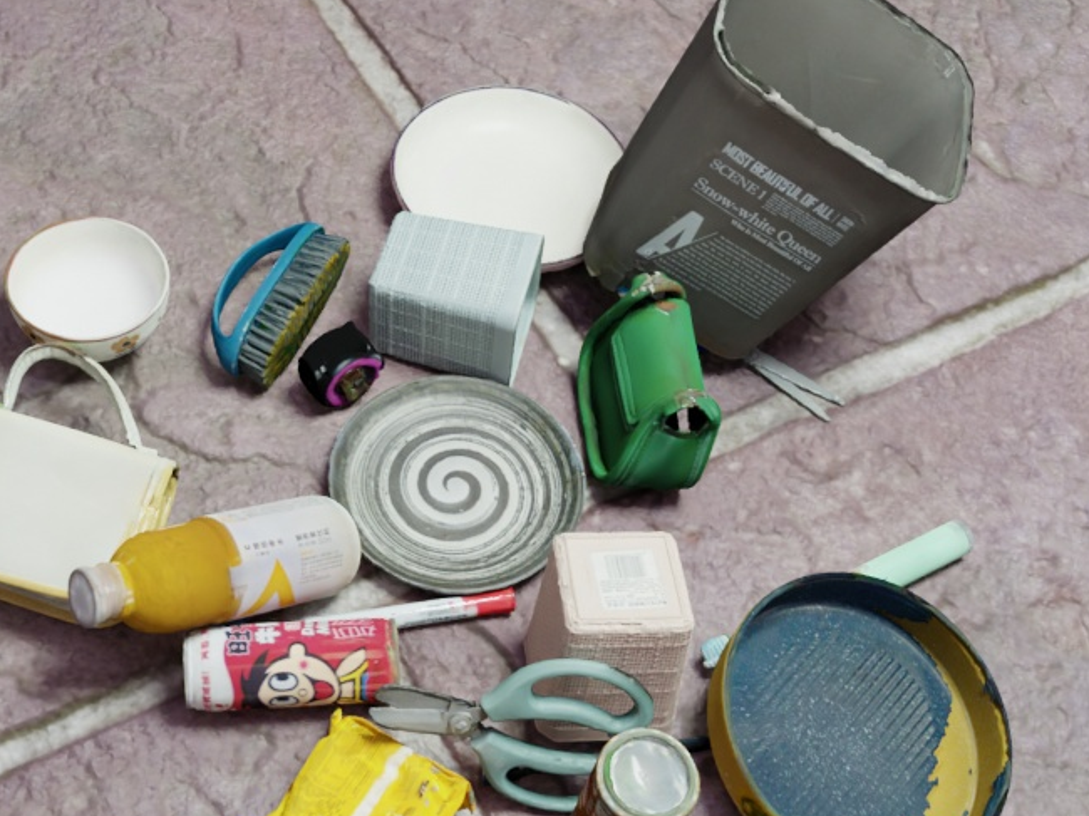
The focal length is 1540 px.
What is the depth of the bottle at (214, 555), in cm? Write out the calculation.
Edge pixels: (70, 601), (359, 536)
Actual size across the line of sight ≈ 18.5 cm
Size in pixels = √((359 - 70)² + (601 - 536)²) = 296 px
Distance from the camera = focal length · actual size / size in pixels = 1540 · 18.5 / 296 = 96.2 cm
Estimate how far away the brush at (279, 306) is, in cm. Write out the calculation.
Edge pixels: (313, 223), (228, 373)
Actual size across the line of sight ≈ 12.7 cm
Size in pixels = √((313 - 228)² + (373 - 223)²) = 172 px
Distance from the camera = focal length · actual size / size in pixels = 1540 · 12.7 / 172 = 113.7 cm
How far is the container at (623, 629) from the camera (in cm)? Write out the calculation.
Edge pixels: (598, 532), (598, 740)
Actual size across the line of sight ≈ 13.0 cm
Size in pixels = 740 - 532 = 208 px
Distance from the camera = focal length · actual size / size in pixels = 1540 · 13.0 / 208 = 96.2 cm
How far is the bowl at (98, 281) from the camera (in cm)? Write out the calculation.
Edge pixels: (4, 289), (171, 289)
Actual size across the line of sight ≈ 11.9 cm
Size in pixels = 171 - 4 = 167 px
Distance from the camera = focal length · actual size / size in pixels = 1540 · 11.9 / 167 = 109.7 cm
